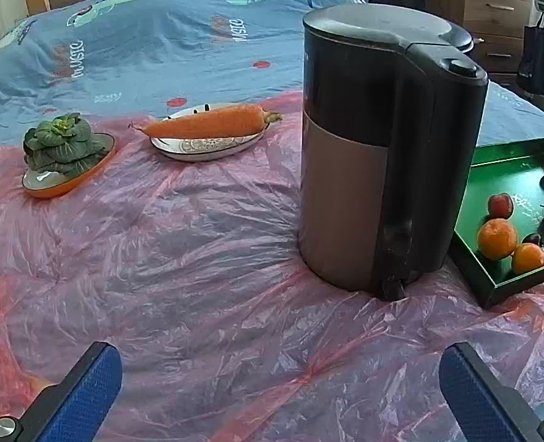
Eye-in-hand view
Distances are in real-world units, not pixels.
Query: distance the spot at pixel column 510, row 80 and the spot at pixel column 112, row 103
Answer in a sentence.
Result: The real-world distance between the spot at pixel column 510, row 80 and the spot at pixel column 112, row 103 is approximately 194.1 centimetres.
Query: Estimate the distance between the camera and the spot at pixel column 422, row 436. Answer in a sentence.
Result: The spot at pixel column 422, row 436 appears at a camera distance of 23.0 centimetres.
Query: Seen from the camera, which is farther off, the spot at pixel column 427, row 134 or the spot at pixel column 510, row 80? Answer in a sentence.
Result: Between the spot at pixel column 427, row 134 and the spot at pixel column 510, row 80, the one lying at greater depth is the spot at pixel column 510, row 80.
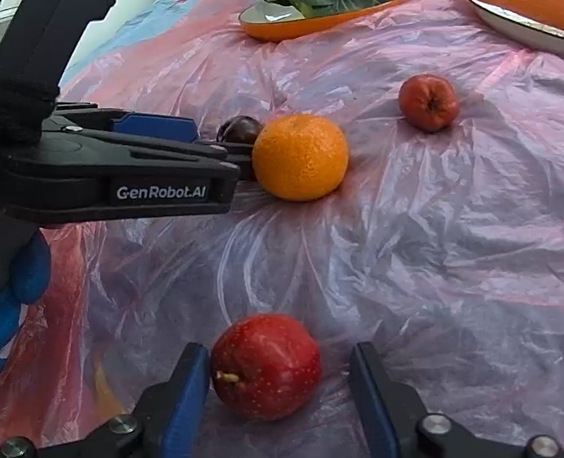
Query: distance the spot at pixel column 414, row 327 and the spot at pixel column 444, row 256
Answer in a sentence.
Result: The real-world distance between the spot at pixel column 414, row 327 and the spot at pixel column 444, row 256 is approximately 2.9 centimetres.
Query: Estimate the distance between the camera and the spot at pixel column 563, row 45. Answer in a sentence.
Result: The spot at pixel column 563, row 45 appears at a camera distance of 20.4 centimetres.
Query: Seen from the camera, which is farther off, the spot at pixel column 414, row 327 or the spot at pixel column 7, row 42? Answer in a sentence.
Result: Between the spot at pixel column 414, row 327 and the spot at pixel column 7, row 42, the one lying at greater depth is the spot at pixel column 414, row 327.
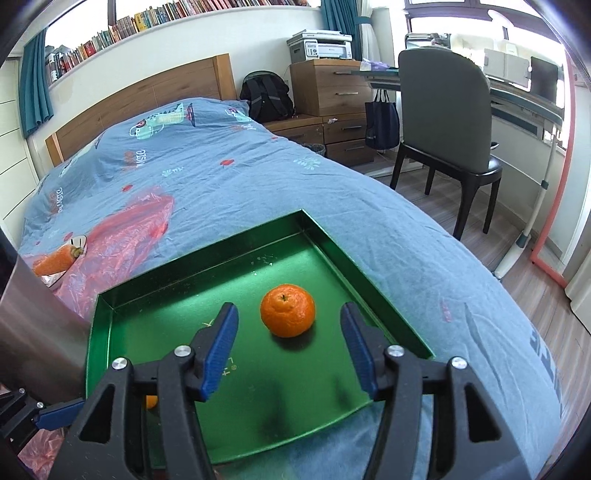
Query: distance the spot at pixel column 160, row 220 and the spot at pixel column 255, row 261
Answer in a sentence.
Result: The real-world distance between the spot at pixel column 160, row 220 and the spot at pixel column 255, row 261 is approximately 23.6 centimetres.
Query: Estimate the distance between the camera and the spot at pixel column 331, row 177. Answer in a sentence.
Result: The spot at pixel column 331, row 177 appears at a camera distance of 41.1 centimetres.
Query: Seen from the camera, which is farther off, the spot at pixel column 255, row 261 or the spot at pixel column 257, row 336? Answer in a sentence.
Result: Between the spot at pixel column 255, row 261 and the spot at pixel column 257, row 336, the one lying at greater depth is the spot at pixel column 255, row 261.
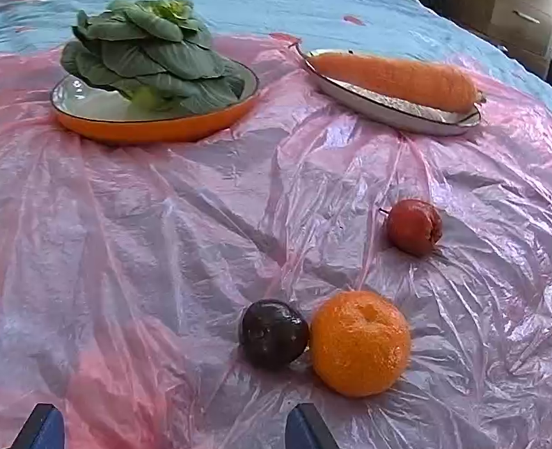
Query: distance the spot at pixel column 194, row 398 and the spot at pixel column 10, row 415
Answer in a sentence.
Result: The real-world distance between the spot at pixel column 194, row 398 and the spot at pixel column 10, row 415 is approximately 7.0 centimetres.
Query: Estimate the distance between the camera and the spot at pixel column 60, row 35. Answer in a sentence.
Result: The spot at pixel column 60, row 35 appears at a camera distance of 50.7 centimetres.
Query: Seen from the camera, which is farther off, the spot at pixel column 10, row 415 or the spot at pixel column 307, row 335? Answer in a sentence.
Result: Between the spot at pixel column 10, row 415 and the spot at pixel column 307, row 335, the one lying at greater depth is the spot at pixel column 307, row 335.
